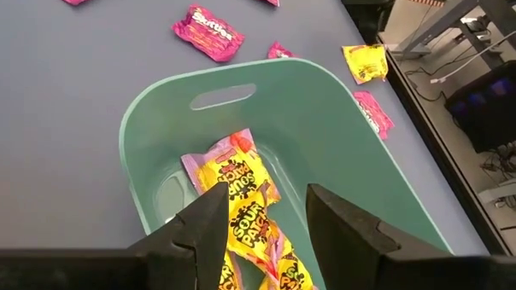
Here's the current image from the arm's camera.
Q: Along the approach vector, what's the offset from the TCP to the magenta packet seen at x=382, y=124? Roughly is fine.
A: 12 in.
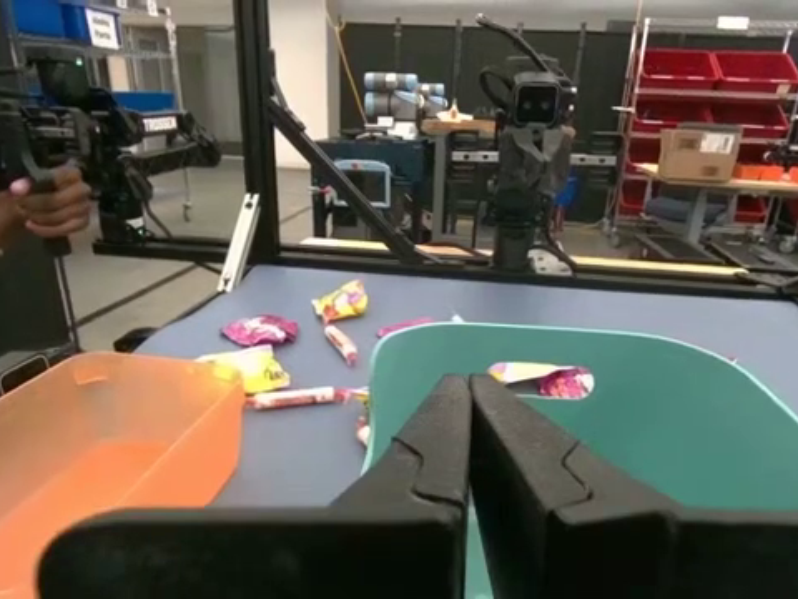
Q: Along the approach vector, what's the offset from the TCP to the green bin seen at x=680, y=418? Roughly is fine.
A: 6 in.
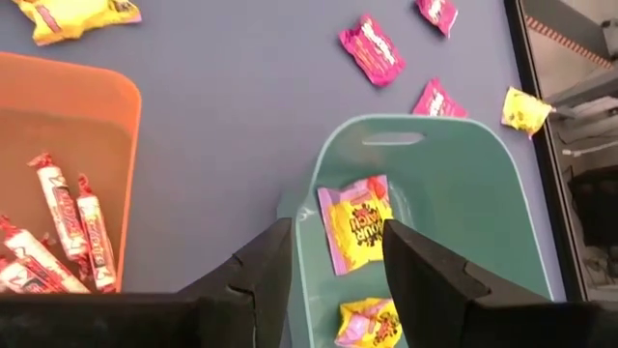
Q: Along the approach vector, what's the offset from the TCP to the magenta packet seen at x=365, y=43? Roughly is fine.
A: 12 in.
